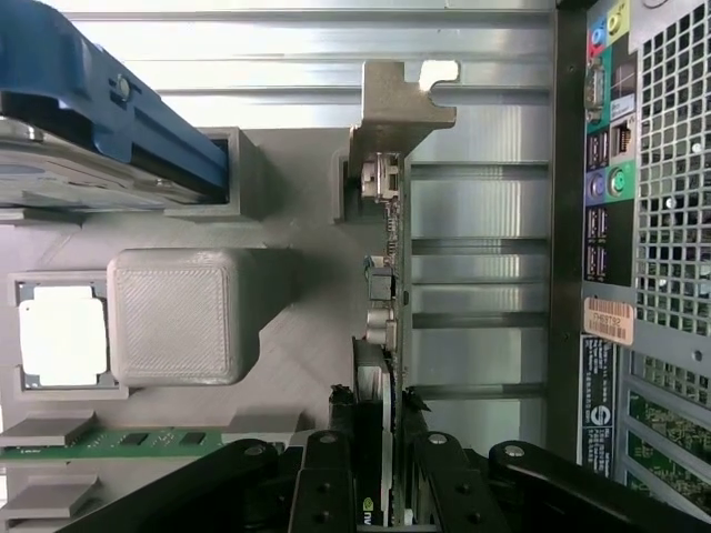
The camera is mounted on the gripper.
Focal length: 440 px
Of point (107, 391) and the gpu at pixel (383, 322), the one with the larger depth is point (107, 391).
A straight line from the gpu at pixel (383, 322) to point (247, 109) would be 149mm long.
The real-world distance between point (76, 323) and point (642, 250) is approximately 258mm.
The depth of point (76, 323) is 212mm.
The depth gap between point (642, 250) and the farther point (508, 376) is 63mm.
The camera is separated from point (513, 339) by 237mm.
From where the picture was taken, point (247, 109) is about 230mm away.
